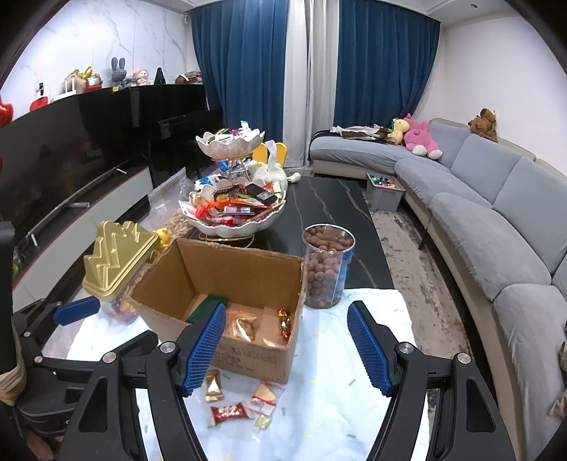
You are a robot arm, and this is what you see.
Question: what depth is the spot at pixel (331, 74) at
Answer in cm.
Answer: Roughly 189.9 centimetres.

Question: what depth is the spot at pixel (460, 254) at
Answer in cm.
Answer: Roughly 74.3 centimetres.

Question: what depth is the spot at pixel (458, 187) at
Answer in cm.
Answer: Roughly 112.7 centimetres.

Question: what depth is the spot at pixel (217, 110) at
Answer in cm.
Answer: Roughly 209.9 centimetres.

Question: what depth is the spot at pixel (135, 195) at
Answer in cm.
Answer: Roughly 134.8 centimetres.

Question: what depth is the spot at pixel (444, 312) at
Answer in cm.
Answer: Roughly 83.2 centimetres.

